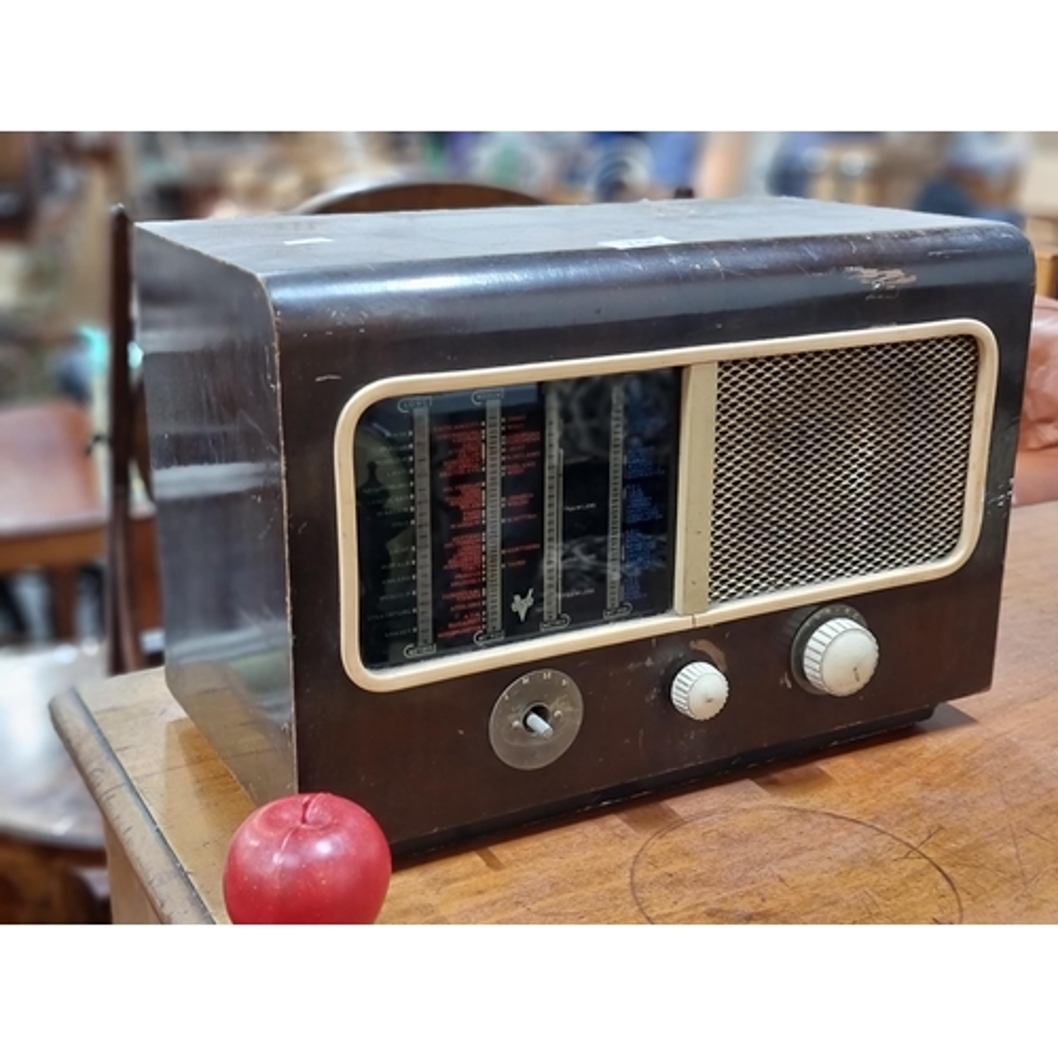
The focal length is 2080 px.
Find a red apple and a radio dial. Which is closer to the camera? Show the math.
Red apple: pixel (307, 864), depth: about 92.6 cm
Radio dial: pixel (841, 657), depth: about 113.9 cm
Depths: 92.6 < 113.9
Closer to the camera: red apple
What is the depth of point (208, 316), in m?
1.05
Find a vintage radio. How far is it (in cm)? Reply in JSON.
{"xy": [574, 491], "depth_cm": 106.6}
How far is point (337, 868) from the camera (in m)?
0.93
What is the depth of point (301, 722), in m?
1.02
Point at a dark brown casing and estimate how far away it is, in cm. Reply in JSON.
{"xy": [491, 307], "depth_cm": 100.9}
